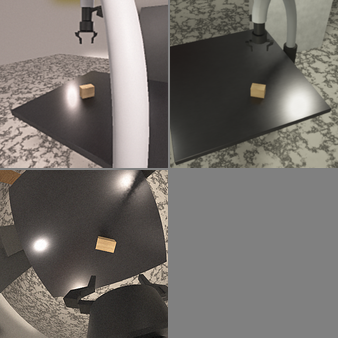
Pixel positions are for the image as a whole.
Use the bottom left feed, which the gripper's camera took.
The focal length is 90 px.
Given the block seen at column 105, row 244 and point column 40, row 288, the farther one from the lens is point column 40, row 288.
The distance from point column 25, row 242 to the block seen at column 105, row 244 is 439 mm.
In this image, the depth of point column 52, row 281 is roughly 492 mm.
